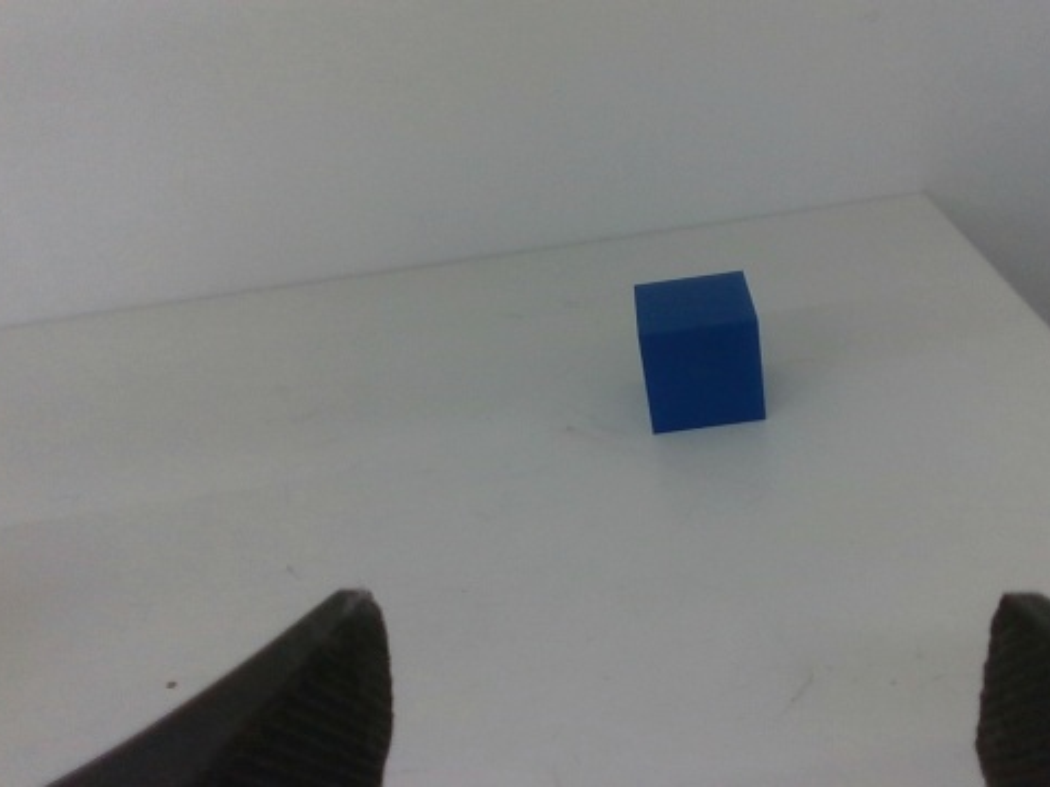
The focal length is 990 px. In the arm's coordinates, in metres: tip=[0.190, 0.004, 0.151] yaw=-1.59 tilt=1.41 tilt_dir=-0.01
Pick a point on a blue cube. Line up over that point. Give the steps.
Blue cube: pixel (696, 318)
Spot straight below the gripper: below the image
Gap right in the image ≈ 0.008 m
Gap up in the image ≈ 0.289 m
Image right, in the arm's axes = (cos(yaw), sin(yaw)) = (cos(-1.59), sin(-1.59)) = (-0.019, -1.000)
Image up, in the arm's axes = (-sin(yaw), cos(yaw)) = (1.000, -0.019)
Move = gap right × image right + gap up × image up = 0.008 × (-0.019, -1.000) + 0.289 × (1.000, -0.019) = (0.289, -0.013) m
New position = tip + move = (0.190, 0.004) + (0.289, -0.013) = (0.479, -0.009) m
Length of the move = √(0.289² + (-0.013)²) = 0.289 m
Lined up before moving (within 0.02 m)? 0.289 ≥ 0.02, so no
